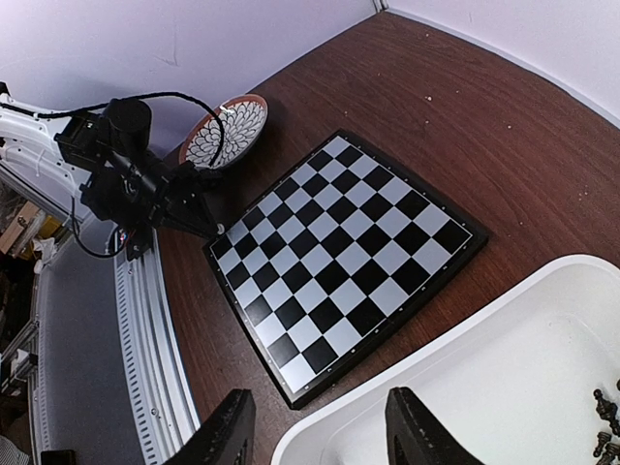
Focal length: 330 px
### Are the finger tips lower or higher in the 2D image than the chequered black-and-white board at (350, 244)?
lower

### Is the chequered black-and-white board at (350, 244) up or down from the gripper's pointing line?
down

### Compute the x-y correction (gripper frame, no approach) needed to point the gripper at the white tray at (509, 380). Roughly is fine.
7 inches to the right / 6 inches down

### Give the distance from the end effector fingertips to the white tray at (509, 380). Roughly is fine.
about 10 inches

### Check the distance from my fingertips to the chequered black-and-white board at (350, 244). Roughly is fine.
about 12 inches

